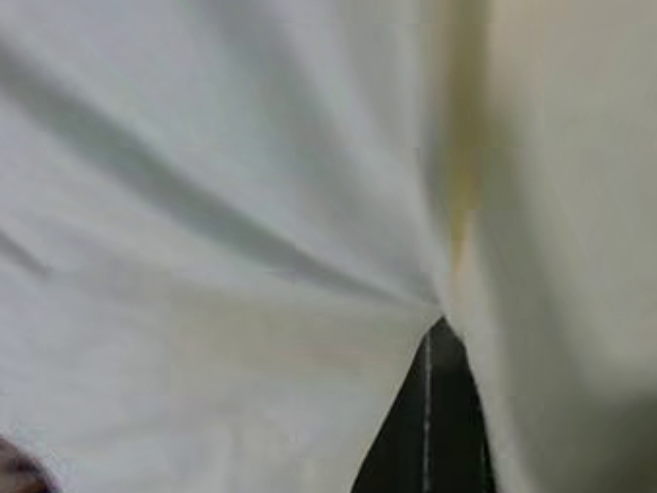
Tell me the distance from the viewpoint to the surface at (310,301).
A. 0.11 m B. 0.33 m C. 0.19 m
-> A
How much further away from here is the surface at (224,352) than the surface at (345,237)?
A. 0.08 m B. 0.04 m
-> B
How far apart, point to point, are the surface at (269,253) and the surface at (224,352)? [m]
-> 0.03 m
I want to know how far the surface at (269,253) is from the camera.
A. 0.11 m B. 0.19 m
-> A
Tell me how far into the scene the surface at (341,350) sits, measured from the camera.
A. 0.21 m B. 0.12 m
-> B
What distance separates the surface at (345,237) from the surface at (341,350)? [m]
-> 0.03 m
